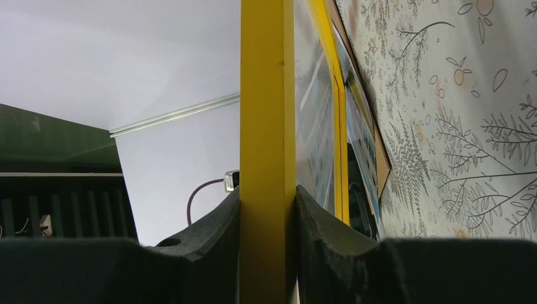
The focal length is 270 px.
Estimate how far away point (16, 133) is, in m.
1.665
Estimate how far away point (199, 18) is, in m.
0.569
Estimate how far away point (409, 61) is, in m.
0.190
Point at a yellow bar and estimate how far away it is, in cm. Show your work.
Pixel: (267, 275)
Opposite edges: (240, 151), (294, 151)
Span in pixels = 294 - 240 = 54 px
True span ~ 2.3 cm
Depth = focal length * true span / span in pixels = 270 * 2.3 / 54 = 11.5 cm
